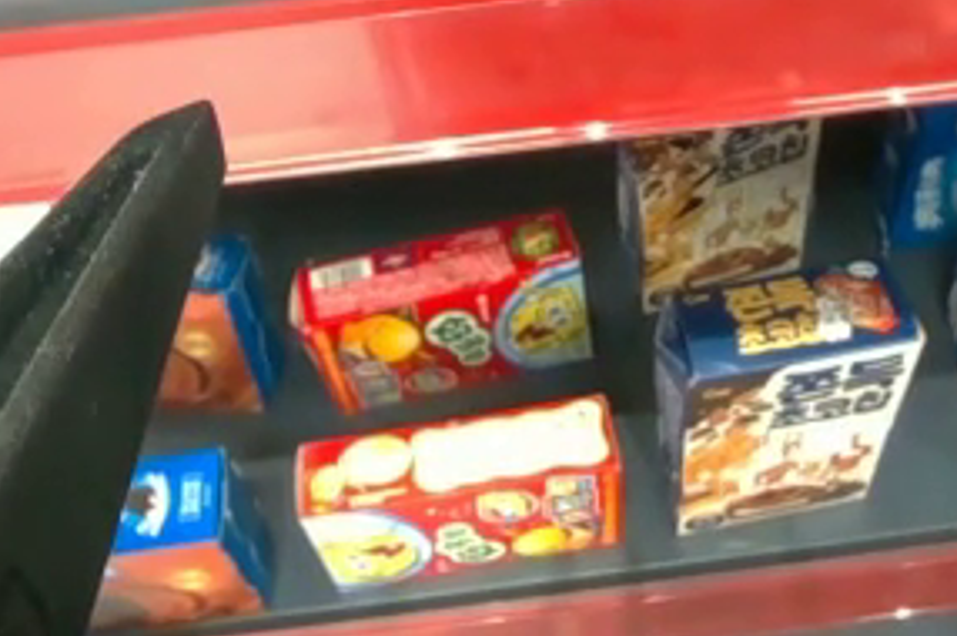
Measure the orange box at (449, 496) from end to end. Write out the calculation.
Actual size ~ 15.4 cm
Opposite edges: (304, 521), (620, 468)
Size in the image = sqrt((620 - 304)**2 + (521 - 468)**2) = 320 px
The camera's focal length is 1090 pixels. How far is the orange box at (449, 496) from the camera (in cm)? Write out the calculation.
Distance = focal length * actual size / size in the image = 1090 * 15.4 / 320 = 52.5 cm
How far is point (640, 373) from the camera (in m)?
0.645
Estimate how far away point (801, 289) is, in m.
0.503
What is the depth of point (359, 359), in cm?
61.6
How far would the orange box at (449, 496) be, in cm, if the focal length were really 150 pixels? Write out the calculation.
Distance = focal length * actual size / size in the image = 150 * 15.4 / 320 = 7.2 cm
